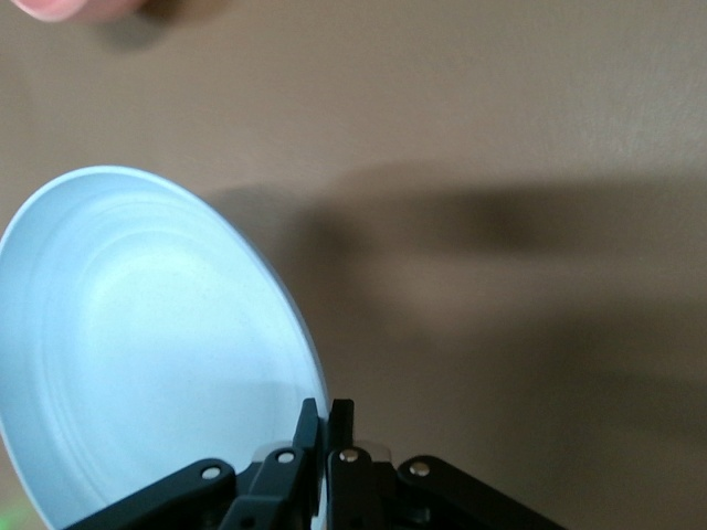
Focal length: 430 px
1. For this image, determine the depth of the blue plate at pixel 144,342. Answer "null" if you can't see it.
~209mm
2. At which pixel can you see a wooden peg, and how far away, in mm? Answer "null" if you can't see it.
null
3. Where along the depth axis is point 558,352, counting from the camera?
~188mm
